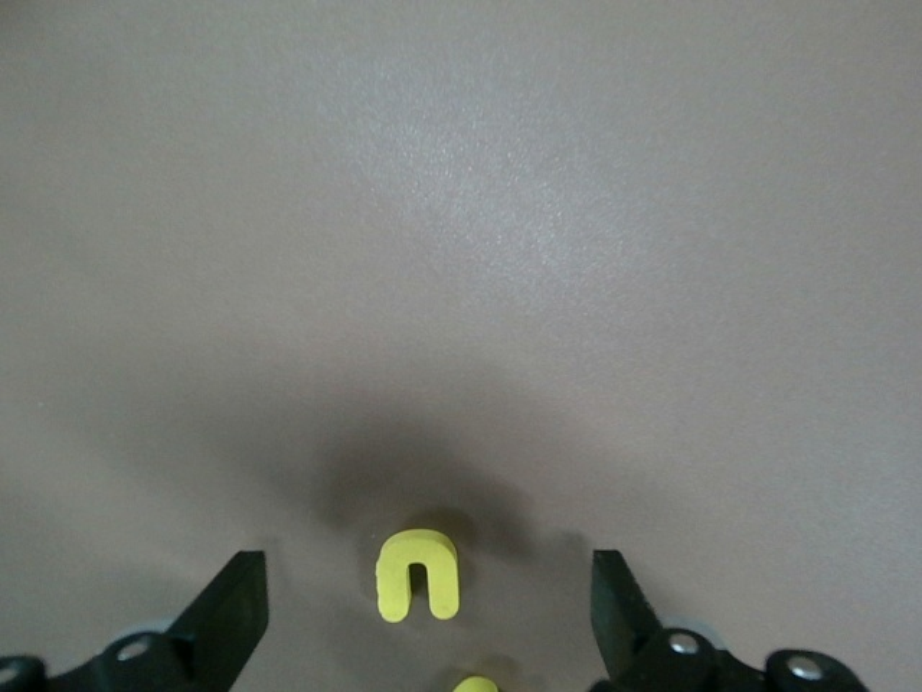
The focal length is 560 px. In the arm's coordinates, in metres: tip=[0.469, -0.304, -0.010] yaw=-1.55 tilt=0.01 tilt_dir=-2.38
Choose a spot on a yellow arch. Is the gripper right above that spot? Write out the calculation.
Yellow arch: at (418, 547)
Where the gripper would land: (430, 563)
Error right in the picture ≈ -0.004 m
Error up in the picture ≈ 0.006 m
Picture right, in the arm's axes = (cos(yaw), sin(yaw)) = (cos(-1.55), sin(-1.55)) = (0.021, -1.000)
Picture up, in the arm's axes = (-sin(yaw), cos(yaw)) = (1.000, 0.021)
Move = error right × picture right + error up × picture up = -0.004 × (0.021, -1.000) + 0.006 × (1.000, 0.021) = (0.006, 0.004) m
Goal = tip + move = (0.469, -0.304) + (0.006, 0.004) = (0.475, -0.300) m
Length of the move = √(0.006² + 0.004²) = 0.007 m
Lined up (within 0.02 m)? 0.007 < 0.02, so yes
